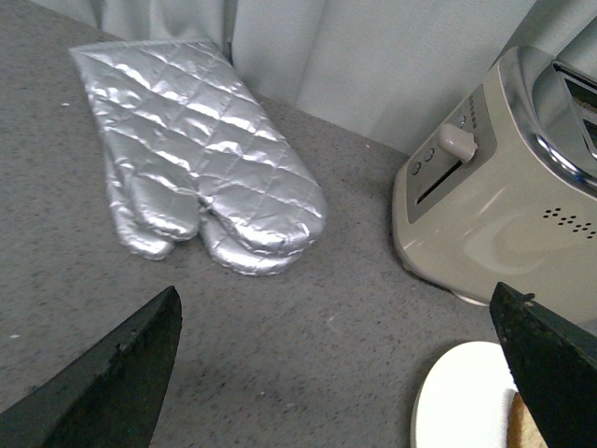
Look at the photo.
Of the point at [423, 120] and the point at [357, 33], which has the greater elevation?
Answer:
The point at [357, 33].
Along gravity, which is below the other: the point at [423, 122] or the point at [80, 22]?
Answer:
The point at [80, 22].
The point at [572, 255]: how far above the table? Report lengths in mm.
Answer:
About 126 millimeters.
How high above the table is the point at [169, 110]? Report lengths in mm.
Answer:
About 32 millimeters.
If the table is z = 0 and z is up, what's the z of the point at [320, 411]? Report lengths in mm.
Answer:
About 0 millimeters.
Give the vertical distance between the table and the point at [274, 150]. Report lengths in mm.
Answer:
About 41 millimeters.
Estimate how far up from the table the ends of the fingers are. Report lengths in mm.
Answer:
About 198 millimeters.
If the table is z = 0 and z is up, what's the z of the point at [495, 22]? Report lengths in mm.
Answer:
About 183 millimeters.
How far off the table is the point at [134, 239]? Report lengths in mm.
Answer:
About 16 millimeters.
